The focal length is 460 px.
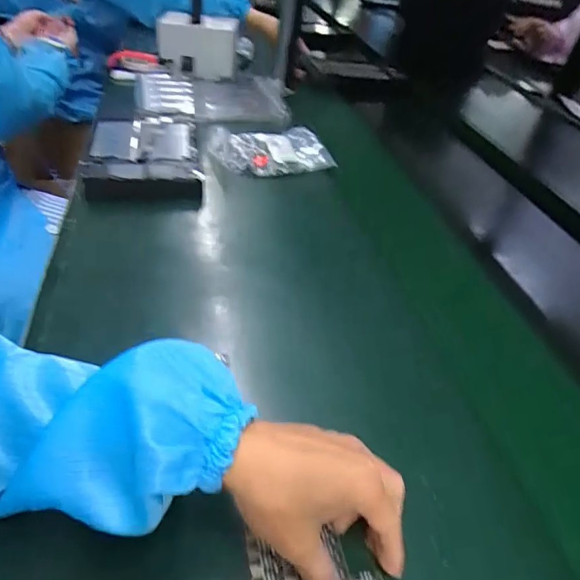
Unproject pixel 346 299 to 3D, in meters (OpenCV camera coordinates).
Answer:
(0.078, 0.013, 0.650)

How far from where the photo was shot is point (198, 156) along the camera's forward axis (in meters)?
0.655

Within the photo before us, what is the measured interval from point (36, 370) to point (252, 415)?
0.434ft

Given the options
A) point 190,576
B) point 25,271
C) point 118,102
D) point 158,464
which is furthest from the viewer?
point 118,102

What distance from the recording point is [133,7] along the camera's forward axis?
3.749 ft

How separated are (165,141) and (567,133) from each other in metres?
0.960

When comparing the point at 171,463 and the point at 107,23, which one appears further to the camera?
the point at 107,23

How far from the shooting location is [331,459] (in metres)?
0.258

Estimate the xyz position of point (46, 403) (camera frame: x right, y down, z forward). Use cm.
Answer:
(-14.0, 6.5, 25.7)

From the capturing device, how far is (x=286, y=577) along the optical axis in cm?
28.4

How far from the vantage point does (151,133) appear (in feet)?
2.262

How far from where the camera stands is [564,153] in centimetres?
112.6

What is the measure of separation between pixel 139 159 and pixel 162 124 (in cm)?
13.5

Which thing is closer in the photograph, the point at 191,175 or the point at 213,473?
the point at 213,473

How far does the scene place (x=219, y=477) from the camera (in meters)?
0.241

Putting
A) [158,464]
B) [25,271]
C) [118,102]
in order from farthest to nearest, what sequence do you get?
[118,102] > [25,271] > [158,464]

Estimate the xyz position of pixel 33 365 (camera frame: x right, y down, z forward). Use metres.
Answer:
(-0.156, 0.046, 0.272)

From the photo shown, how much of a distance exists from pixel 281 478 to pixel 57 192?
848mm

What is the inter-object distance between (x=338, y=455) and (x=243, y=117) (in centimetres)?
72.2

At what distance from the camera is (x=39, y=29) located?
3.086ft

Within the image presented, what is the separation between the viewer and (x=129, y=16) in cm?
116.6

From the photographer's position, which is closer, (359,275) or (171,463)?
(171,463)

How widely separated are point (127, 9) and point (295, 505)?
1.300m
